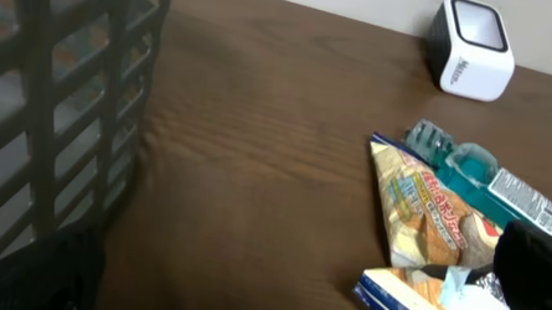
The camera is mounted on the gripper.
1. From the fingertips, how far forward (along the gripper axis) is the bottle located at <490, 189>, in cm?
~18.9 centimeters
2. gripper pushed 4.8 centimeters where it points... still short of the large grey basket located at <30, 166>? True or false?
False
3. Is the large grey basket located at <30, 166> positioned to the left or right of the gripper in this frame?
Left
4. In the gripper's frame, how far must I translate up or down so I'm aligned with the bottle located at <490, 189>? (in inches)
5.2 inches down
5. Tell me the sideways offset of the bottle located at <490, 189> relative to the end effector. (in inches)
6.1 inches to the right
